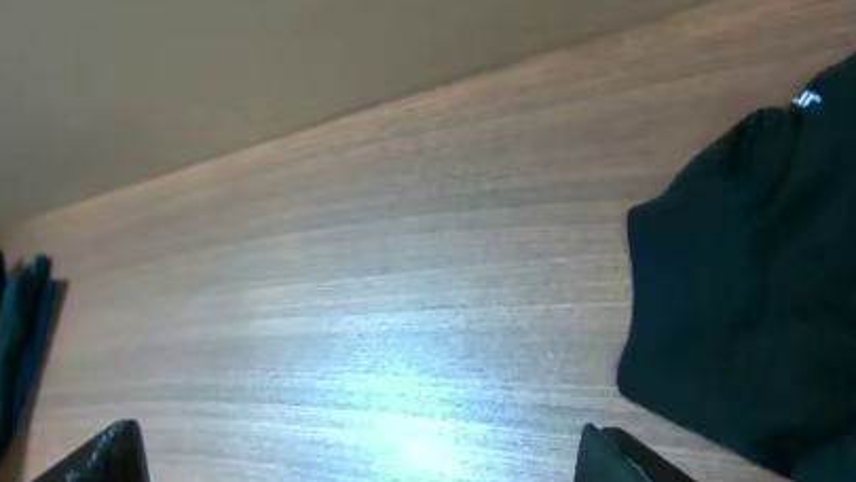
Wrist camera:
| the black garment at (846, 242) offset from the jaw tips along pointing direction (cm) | 17.2 |
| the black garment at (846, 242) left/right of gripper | right |
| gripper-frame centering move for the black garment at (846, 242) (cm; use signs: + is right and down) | [18.7, 5.5] |
